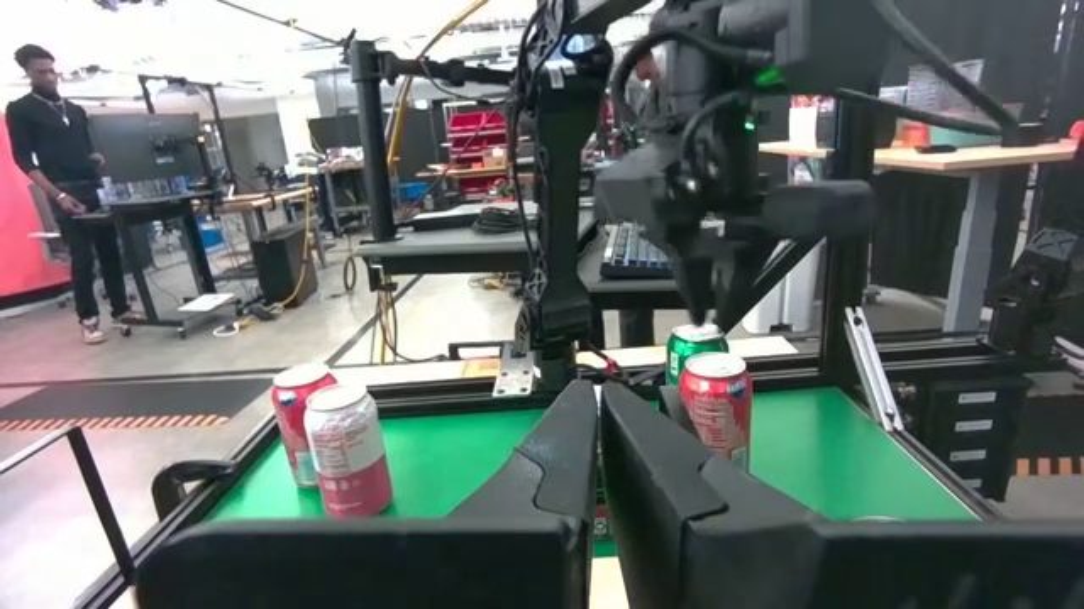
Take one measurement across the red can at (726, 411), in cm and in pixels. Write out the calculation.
Actual span ~ 5.4 cm
Opposite edges: (688, 411), (751, 411)
Apparent span = 751 - 688 = 63 px
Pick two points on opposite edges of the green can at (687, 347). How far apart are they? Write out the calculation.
Actual span ~ 6.6 cm
Opposite edges: (666, 362), (718, 328)
Apparent span = sqrt((718 - 666)**2 + (362 - 328)**2) = 62 px
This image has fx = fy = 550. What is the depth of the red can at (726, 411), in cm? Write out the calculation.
Distance from the camera = focal length * actual span / apparent span = 550 * 5.4 / 63 = 47.1 cm
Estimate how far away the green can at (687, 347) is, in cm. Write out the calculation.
Distance from the camera = focal length * actual span / apparent span = 550 * 6.6 / 62 = 58.5 cm
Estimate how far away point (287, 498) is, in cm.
56.9
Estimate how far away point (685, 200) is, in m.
0.351
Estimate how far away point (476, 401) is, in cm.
72.0
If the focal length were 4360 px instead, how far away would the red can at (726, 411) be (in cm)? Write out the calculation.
Distance from the camera = focal length * actual span / apparent span = 4360 * 5.4 / 63 = 373.7 cm
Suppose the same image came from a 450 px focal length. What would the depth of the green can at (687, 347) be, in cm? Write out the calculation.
Distance from the camera = focal length * actual span / apparent span = 450 * 6.6 / 62 = 47.9 cm
